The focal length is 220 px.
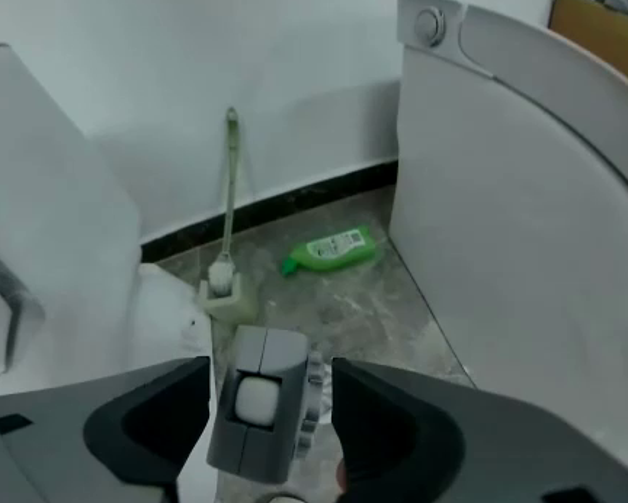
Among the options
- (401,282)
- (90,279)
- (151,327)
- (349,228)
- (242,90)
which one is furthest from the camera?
(349,228)

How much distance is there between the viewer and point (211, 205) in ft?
1.651

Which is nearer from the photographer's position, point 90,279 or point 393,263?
point 90,279

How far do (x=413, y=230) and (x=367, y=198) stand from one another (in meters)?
0.230

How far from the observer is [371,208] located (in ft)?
2.044

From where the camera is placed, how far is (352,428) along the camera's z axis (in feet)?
0.249

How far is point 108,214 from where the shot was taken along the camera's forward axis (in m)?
0.188

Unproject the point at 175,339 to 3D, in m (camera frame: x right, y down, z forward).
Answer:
(-0.245, 0.162, 0.333)

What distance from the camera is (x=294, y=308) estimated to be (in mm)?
483

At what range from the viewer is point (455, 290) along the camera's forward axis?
1.198 ft

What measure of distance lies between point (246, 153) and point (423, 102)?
1.135 feet

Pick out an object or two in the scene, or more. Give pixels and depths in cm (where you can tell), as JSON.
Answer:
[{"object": "toilet brush", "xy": [228, 189]}, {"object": "green bottle", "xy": [330, 253], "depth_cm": 51.0}, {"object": "white cabinet", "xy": [556, 212]}, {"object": "white round knob", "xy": [258, 401]}]

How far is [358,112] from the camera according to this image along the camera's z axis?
1.505 ft

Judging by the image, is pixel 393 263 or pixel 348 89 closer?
pixel 348 89

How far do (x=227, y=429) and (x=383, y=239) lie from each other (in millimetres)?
544

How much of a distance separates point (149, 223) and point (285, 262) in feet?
1.215

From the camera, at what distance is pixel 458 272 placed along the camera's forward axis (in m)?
0.347

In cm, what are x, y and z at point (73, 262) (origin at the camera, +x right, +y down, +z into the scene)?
(-21.8, 1.0, 13.1)
